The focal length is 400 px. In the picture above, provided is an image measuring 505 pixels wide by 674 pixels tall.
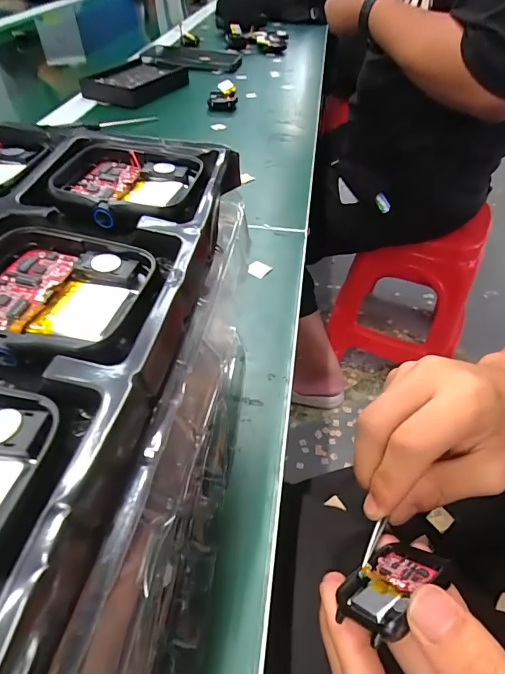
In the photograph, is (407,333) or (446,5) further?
(407,333)

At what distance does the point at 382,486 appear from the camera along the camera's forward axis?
194 mm

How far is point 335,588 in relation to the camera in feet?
0.59

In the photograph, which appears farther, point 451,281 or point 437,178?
point 451,281

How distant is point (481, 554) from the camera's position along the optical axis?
29.3 cm

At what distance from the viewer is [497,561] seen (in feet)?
0.94

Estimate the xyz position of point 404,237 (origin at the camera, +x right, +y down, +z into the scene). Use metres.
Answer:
(0.326, -0.214, 0.862)

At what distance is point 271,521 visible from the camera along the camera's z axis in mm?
177

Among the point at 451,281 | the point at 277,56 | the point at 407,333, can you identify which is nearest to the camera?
the point at 277,56

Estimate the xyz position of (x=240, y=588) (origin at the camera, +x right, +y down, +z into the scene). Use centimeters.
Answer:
(-0.5, 9.9, 15.8)

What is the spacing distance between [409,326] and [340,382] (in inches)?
15.86

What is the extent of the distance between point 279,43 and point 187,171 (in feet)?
2.63

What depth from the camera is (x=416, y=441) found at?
18.7 cm

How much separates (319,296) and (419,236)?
60.7cm

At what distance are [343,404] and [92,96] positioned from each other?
86.3 cm

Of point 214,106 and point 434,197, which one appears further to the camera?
point 434,197

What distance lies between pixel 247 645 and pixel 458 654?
73 millimetres

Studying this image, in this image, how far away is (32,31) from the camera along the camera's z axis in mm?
1198

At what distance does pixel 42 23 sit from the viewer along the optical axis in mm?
1246

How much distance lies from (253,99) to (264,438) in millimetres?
532

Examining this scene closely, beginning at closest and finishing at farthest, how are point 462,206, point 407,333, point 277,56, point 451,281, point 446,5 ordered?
point 446,5, point 277,56, point 462,206, point 451,281, point 407,333

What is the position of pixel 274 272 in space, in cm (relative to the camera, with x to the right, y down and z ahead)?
(1.6, -4.7, 29.4)

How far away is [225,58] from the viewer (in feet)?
2.22
